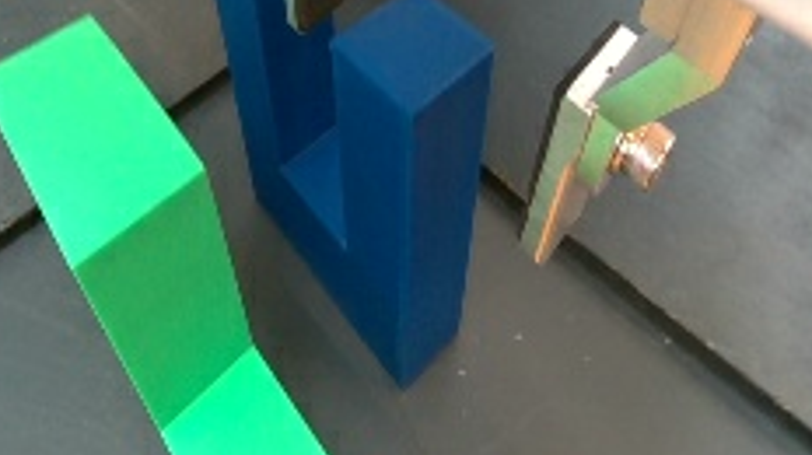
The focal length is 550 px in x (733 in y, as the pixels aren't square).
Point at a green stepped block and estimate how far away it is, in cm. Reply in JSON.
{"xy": [127, 201], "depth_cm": 11.3}
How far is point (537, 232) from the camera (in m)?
0.133
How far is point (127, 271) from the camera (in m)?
0.114
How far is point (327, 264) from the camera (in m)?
0.209
